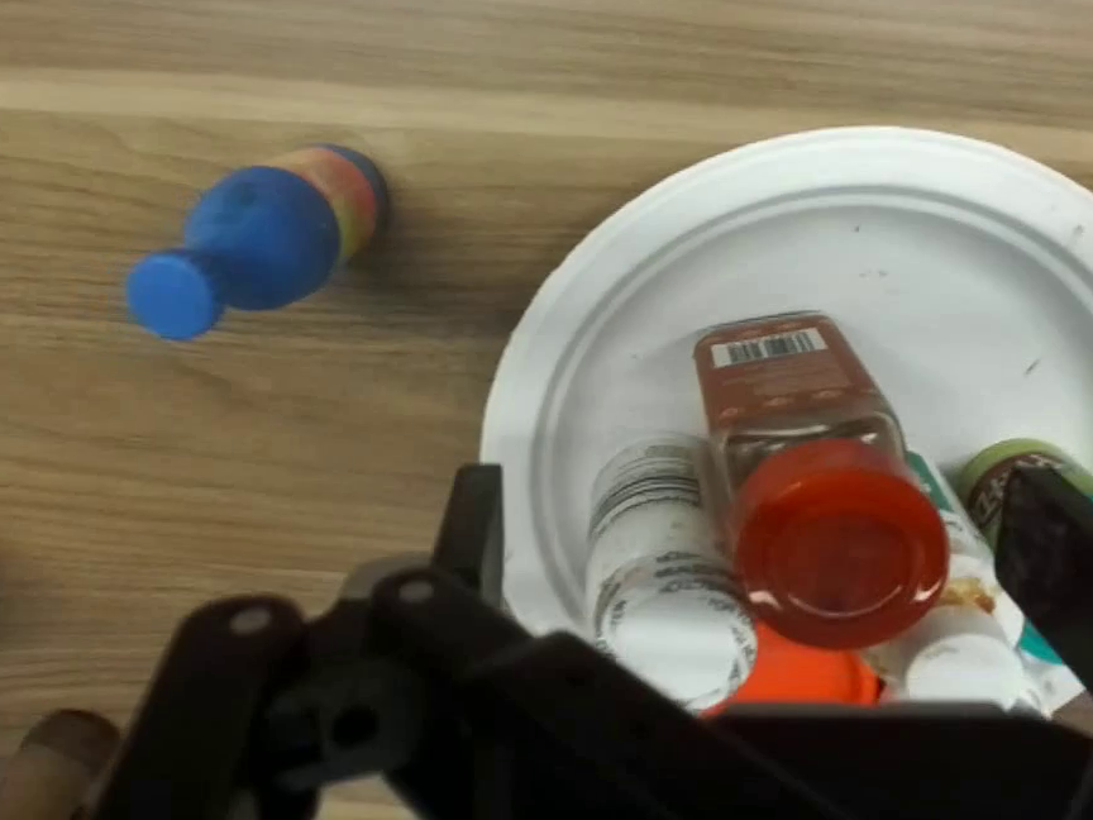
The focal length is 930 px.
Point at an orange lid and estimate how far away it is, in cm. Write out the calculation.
Location: (843, 537)
Opposite edges: (803, 444), (875, 643)
Apparent span = √((875 − 803)² + (643 − 444)²) = 212 px
Real span ≈ 4.4 cm
Depth = focal length × real span / apparent span = 930 × 4.4 / 212 = 19.3 cm
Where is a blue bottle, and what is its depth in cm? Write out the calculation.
Location: (291, 214)
Opposite edges: (231, 173), (278, 306)
Apparent span = √((278 − 231)² + (306 − 173)²) = 141 px
Real span ≈ 3.2 cm
Depth = focal length × real span / apparent span = 930 × 3.2 / 141 = 21.1 cm
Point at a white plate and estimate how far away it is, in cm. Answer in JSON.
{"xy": [1006, 303], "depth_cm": 27.4}
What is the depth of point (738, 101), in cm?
26.1
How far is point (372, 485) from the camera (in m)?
0.312
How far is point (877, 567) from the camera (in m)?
0.188
